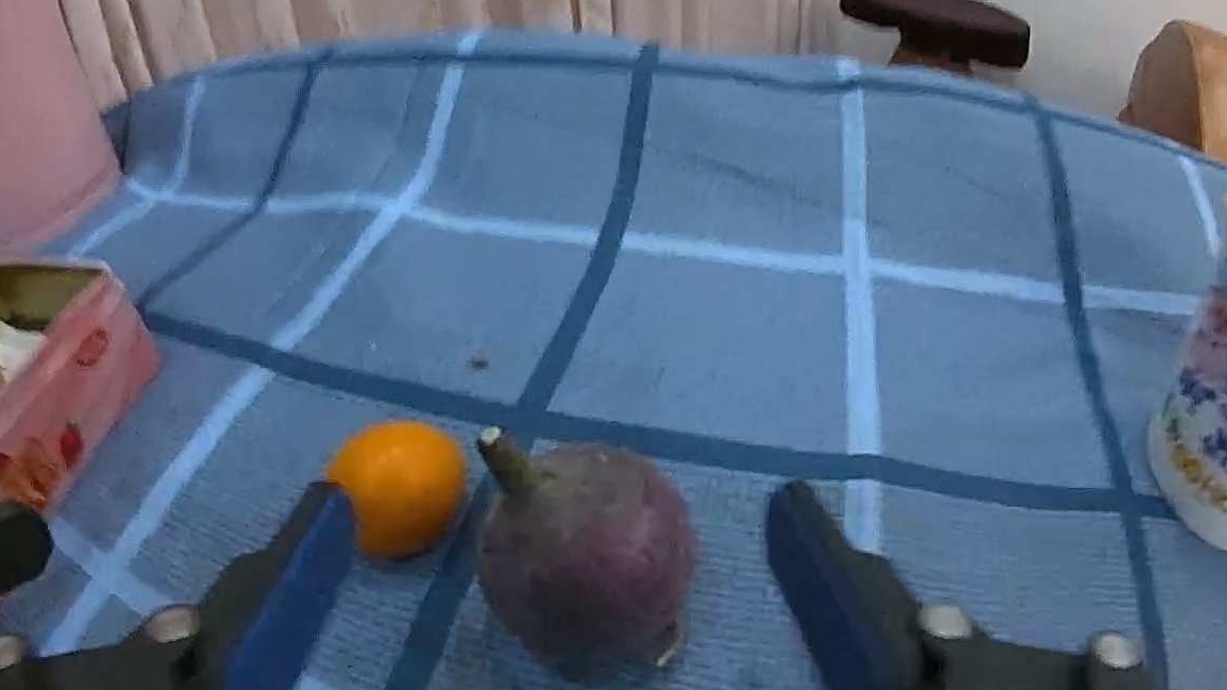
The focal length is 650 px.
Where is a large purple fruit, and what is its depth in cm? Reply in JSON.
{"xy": [584, 536], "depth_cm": 12.2}
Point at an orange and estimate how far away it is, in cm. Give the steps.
Location: (401, 474)
Edge pixels: (376, 425), (430, 544)
Size in pixels = √((430 - 376)² + (544 - 425)²) = 131 px
Actual size ≈ 3.4 cm
Depth = focal length · actual size / size in pixels = 650 · 3.4 / 131 = 16.9 cm
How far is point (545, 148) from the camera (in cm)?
31.1
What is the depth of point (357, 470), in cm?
15.7
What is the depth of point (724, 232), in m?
0.27
